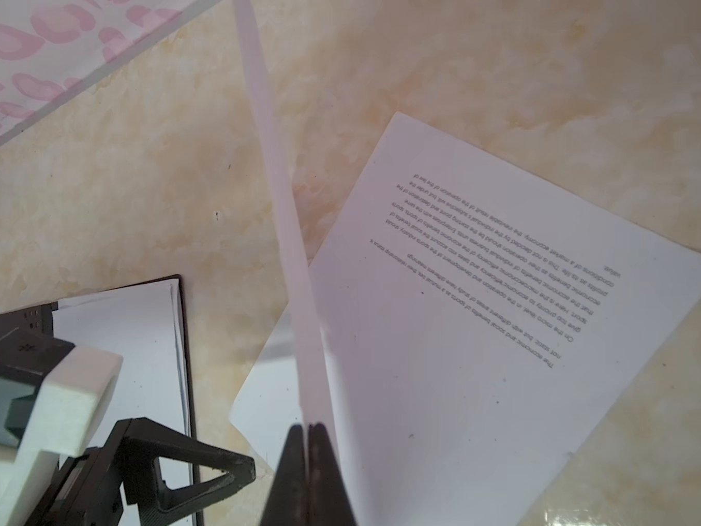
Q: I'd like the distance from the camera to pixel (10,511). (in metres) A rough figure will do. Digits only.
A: 0.13
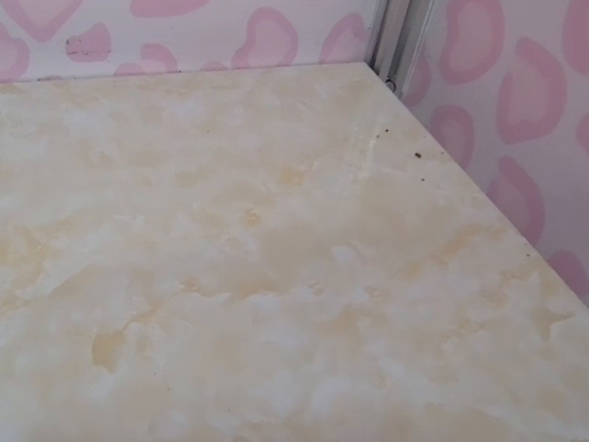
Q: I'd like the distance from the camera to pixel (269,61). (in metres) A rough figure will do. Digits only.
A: 0.47
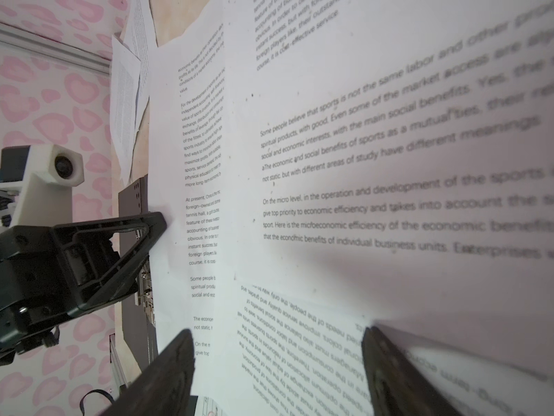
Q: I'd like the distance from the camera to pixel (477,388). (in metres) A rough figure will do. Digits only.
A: 0.07
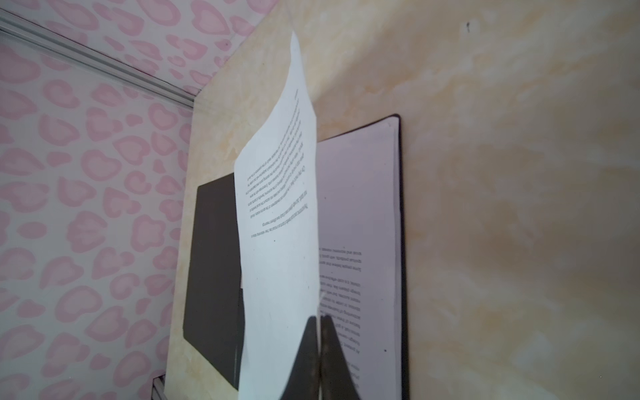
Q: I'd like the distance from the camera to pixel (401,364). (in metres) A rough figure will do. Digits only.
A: 0.17
